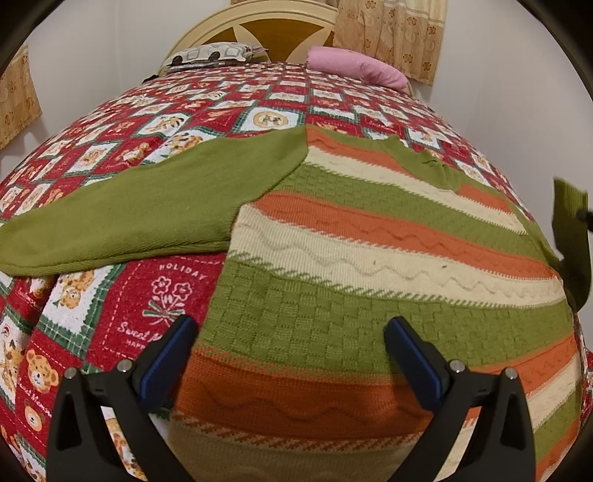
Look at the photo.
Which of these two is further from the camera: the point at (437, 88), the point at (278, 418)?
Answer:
the point at (437, 88)
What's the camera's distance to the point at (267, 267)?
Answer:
0.119 meters
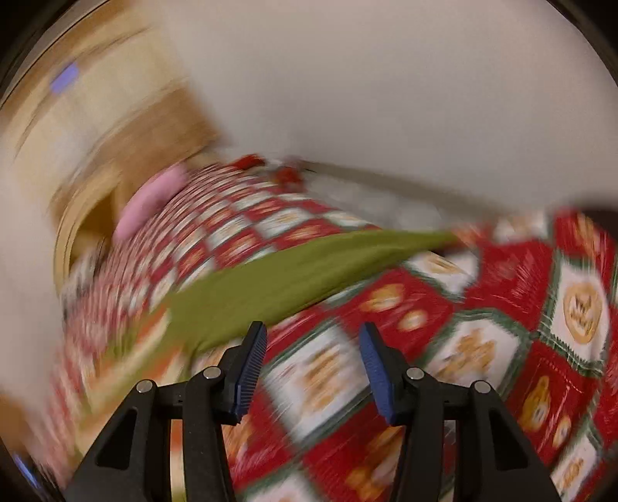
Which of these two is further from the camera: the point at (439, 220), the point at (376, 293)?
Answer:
the point at (439, 220)
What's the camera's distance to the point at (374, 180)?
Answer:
1.406 meters
